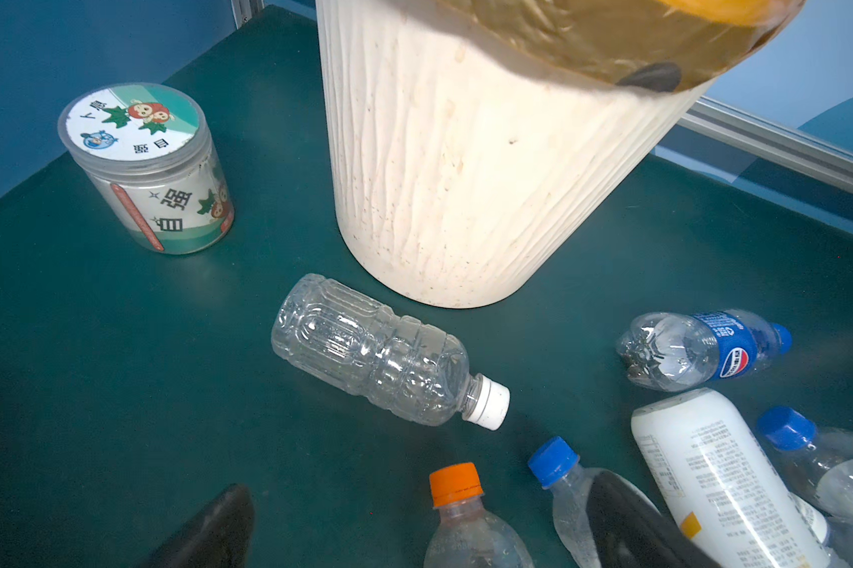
Can you tell how far the white cap at (492, 397) is from the camera? Reply in plain English.
It's 21.9 centimeters away.

Check whether the end effector's approach axis comes within 5 centimeters of the white cap at (492, 397). (yes/no)
No

